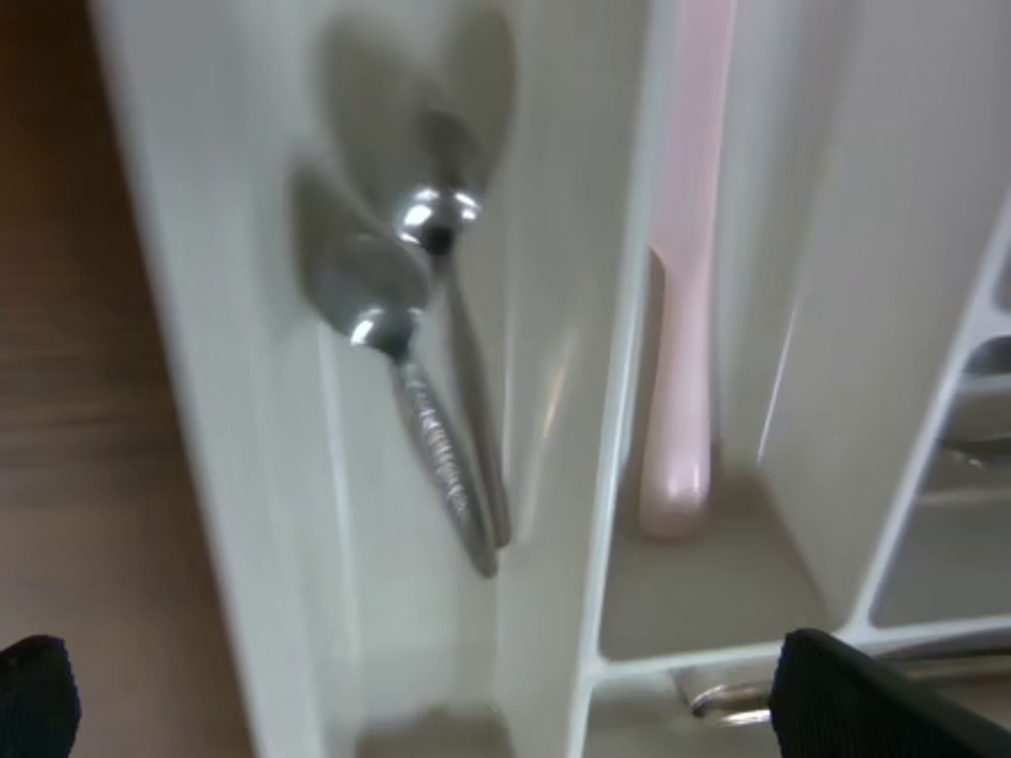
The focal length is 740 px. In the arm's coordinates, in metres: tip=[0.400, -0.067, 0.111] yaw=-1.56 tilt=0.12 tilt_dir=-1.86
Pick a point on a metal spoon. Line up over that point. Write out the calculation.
Metal spoon: at (370, 287)
Going straight down, the gripper lands at: (378, 345)
Gap right in the picture ≈ -0.002 m
Gap up in the picture ≈ 0.015 m
Picture right, in the arm's axes = (cos(yaw), sin(yaw)) = (cos(-1.56), sin(-1.56)) = (0.011, -1.000)
Picture up, in the arm's axes = (-sin(yaw), cos(yaw)) = (1.000, 0.011)
Move = gap right × picture right + gap up × picture up = -0.002 × (0.011, -1.000) + 0.015 × (1.000, 0.011) = (0.015, 0.002) m
New position = tip + move = (0.400, -0.067) + (0.015, 0.002) = (0.415, -0.065) m
Length of the move = √(0.015² + 0.002²) = 0.015 m
Already lined up (within 0.02 m)? 0.015 < 0.02, so yes
